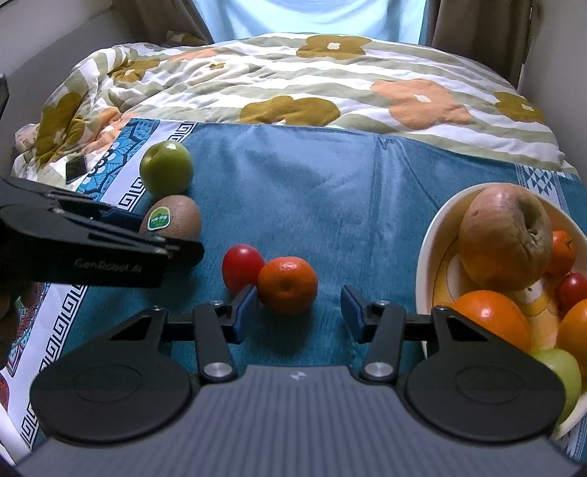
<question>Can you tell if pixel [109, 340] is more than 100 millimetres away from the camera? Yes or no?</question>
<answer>no</answer>
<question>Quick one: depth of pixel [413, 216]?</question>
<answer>Roughly 210 millimetres from the viewpoint.</answer>
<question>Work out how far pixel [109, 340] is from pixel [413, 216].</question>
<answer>~216 millimetres</answer>
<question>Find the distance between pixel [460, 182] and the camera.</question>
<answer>Estimated at 229 millimetres.</answer>
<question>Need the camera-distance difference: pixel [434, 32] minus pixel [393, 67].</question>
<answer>About 183 millimetres further away.</answer>
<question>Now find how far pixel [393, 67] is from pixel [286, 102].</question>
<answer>About 418 millimetres.</answer>
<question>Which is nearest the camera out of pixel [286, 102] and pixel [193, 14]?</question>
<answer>Pixel [286, 102], I think.</answer>
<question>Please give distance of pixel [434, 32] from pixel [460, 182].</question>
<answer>Around 1257 millimetres.</answer>
